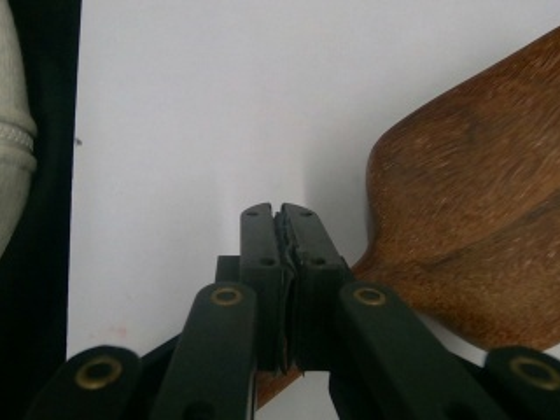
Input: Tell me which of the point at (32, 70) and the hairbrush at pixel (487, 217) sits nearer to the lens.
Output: the hairbrush at pixel (487, 217)
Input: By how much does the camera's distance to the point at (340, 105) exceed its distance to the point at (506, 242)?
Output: 5.0 cm
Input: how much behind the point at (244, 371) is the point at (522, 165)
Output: 6.5 cm
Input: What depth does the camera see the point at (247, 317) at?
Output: 6.3 cm
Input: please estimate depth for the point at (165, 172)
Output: 14.4 cm
